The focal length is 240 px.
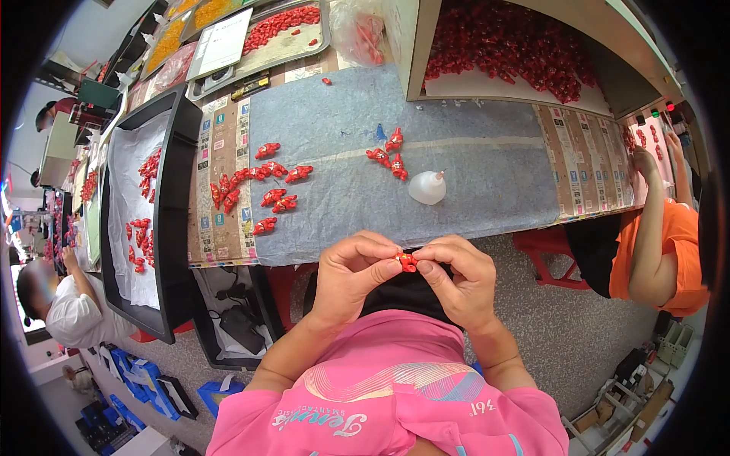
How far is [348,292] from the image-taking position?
23.9 centimetres

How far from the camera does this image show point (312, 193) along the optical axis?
327mm

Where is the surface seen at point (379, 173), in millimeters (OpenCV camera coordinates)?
(27, -80, 319)

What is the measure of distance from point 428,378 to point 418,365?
2.3 centimetres

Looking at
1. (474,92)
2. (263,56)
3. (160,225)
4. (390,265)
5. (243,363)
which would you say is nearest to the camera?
(390,265)

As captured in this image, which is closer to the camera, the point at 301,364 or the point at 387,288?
the point at 301,364

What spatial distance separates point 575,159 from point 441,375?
0.442m

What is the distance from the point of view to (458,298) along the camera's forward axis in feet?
0.715

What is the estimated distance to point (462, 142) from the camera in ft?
1.010

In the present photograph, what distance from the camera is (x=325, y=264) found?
0.846 feet

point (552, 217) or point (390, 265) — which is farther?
point (552, 217)

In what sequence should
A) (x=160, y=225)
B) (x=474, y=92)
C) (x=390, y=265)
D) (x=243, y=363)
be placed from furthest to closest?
(x=243, y=363)
(x=474, y=92)
(x=160, y=225)
(x=390, y=265)

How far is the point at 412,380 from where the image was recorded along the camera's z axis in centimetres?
22.3

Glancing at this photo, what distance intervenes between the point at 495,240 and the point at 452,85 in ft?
2.914

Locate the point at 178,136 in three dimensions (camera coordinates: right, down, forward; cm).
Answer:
(-30.4, -15.9, 28.0)

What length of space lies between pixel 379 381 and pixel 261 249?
248 mm

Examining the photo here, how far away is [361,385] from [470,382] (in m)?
0.131

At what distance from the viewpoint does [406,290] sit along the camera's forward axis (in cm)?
41.3

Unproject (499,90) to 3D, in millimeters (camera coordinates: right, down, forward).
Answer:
(238, -239, 292)

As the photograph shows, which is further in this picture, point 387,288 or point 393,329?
point 387,288

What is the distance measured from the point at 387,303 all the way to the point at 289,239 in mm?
216

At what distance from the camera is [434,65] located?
286 mm

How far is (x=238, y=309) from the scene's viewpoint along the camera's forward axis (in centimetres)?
55.8
